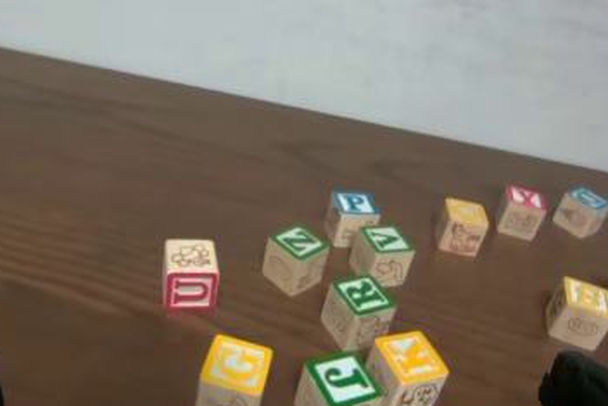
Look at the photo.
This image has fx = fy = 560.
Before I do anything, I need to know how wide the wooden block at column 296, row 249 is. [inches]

1.7 in.

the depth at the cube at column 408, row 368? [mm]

284 mm.

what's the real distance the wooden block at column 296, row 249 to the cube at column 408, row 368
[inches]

4.0 in.

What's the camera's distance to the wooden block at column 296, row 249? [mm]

352 mm.

